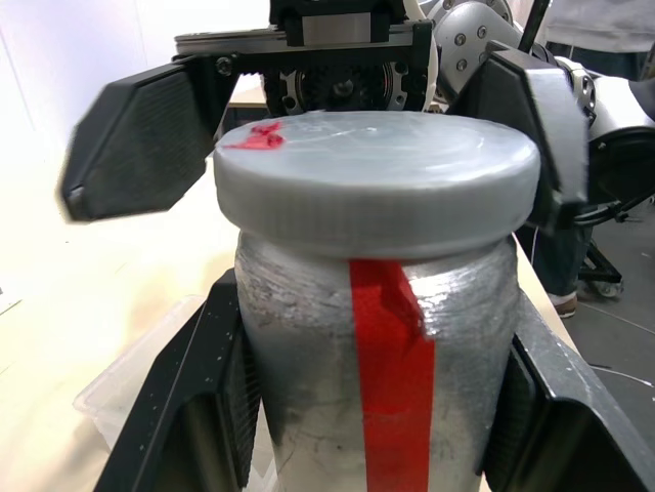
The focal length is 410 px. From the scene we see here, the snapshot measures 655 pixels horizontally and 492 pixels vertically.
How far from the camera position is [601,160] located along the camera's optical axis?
0.843ft

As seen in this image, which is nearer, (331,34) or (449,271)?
(449,271)

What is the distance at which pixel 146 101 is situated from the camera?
76 mm

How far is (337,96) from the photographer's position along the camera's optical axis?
0.128 m

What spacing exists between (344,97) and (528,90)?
0.232ft

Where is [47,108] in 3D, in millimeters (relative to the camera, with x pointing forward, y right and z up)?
(716, -501, 249)

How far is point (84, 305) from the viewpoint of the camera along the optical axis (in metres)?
0.341

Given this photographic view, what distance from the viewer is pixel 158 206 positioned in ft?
0.271

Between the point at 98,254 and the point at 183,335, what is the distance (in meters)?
0.412

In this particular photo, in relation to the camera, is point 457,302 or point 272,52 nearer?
point 457,302

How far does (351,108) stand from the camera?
131mm

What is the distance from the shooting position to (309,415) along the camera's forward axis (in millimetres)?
64

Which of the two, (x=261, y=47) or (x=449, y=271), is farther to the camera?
(x=261, y=47)

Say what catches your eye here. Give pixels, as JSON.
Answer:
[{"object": "red-taped jar", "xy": [375, 360]}]

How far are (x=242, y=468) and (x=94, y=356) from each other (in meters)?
0.269

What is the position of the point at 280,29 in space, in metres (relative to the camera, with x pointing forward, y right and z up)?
(0.113, -0.013, 0.061)

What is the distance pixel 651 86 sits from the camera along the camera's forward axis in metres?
0.246
